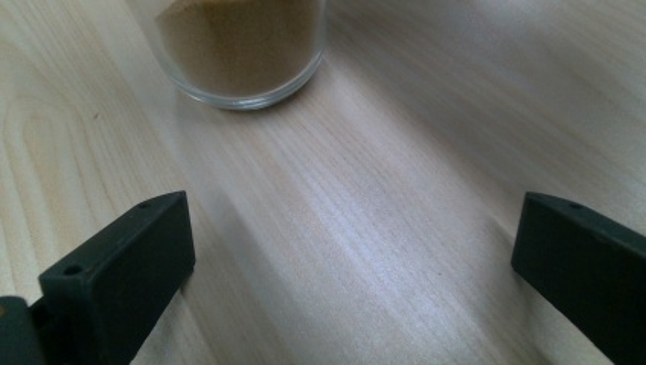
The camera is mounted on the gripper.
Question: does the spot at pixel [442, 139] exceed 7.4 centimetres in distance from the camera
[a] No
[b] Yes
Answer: [b] Yes

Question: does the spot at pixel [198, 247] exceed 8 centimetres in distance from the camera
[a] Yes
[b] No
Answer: [a] Yes

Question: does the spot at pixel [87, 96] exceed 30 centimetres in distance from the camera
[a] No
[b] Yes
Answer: [a] No

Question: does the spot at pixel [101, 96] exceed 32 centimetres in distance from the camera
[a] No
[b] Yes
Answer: [a] No

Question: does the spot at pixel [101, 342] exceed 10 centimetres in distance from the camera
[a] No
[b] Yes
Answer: [a] No

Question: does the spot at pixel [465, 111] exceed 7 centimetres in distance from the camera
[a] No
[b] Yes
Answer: [b] Yes

